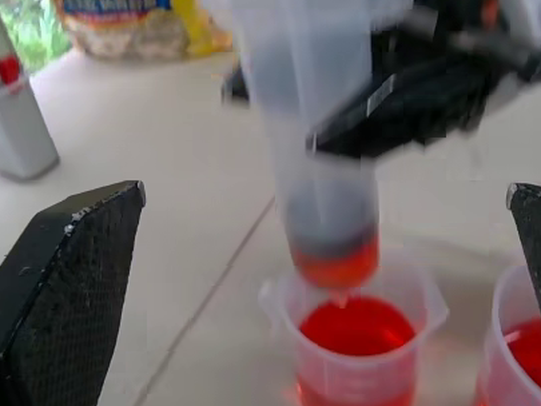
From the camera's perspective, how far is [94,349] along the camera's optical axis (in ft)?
0.26

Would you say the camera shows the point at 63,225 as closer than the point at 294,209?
Yes

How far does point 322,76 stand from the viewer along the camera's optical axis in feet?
0.48

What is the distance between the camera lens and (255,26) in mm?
141

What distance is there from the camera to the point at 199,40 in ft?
2.02

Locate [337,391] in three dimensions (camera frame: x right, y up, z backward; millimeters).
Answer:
(31, -88, -253)

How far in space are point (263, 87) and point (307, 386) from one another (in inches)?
6.74

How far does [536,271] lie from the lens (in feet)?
0.31

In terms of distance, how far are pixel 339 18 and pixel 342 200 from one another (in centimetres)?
6.9

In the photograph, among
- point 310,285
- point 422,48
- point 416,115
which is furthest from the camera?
point 310,285

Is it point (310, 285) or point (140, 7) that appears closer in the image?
point (310, 285)

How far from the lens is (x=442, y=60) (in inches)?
6.79

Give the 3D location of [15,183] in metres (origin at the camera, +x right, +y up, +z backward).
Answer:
(-0.231, 0.018, -0.477)

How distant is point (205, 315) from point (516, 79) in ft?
0.82

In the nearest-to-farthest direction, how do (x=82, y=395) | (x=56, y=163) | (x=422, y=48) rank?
(x=82, y=395) < (x=422, y=48) < (x=56, y=163)

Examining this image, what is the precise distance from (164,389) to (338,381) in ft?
0.40

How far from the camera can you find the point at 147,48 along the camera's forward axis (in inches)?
24.06

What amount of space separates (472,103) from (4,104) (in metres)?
0.39

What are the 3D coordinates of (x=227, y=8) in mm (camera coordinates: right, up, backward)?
(-12, 53, -142)

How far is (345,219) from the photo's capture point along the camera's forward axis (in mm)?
194

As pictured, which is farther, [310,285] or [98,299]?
[310,285]

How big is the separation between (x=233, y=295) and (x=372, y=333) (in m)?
0.11

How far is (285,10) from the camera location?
0.443ft
